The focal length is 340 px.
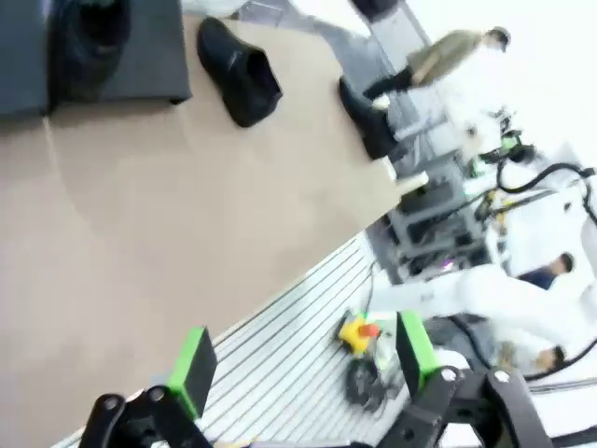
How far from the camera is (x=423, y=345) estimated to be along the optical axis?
0.11m

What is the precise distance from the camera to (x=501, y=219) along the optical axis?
2665 mm

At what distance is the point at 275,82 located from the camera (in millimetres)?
596

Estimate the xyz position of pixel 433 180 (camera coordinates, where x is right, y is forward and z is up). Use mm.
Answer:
(1141, 2744, 419)

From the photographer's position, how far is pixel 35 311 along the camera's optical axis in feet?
0.98

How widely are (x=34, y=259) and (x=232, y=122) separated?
16.62 inches

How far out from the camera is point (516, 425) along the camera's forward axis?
0.07 m

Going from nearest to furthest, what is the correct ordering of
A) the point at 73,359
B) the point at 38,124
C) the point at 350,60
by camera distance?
the point at 73,359, the point at 38,124, the point at 350,60

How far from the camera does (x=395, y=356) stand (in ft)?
3.30

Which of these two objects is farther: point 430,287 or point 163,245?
point 430,287

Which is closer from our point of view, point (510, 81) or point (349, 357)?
point (349, 357)

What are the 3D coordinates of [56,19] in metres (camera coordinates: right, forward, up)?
(-0.320, 0.297, 0.275)

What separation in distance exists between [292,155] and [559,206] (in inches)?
108.92

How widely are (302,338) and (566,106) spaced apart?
11.896 feet

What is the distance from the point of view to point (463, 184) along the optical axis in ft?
7.59

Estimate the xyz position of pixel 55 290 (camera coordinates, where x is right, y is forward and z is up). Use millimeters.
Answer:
(-290, 324, -72)

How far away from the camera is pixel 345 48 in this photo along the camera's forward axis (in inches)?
139.15

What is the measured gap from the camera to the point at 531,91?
275.7cm

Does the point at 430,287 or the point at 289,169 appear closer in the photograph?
the point at 289,169

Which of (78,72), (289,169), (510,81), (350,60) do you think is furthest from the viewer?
(350,60)

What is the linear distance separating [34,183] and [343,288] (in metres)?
0.79

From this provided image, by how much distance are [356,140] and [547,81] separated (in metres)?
3.22

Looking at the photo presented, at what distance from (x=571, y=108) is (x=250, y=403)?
3836 mm
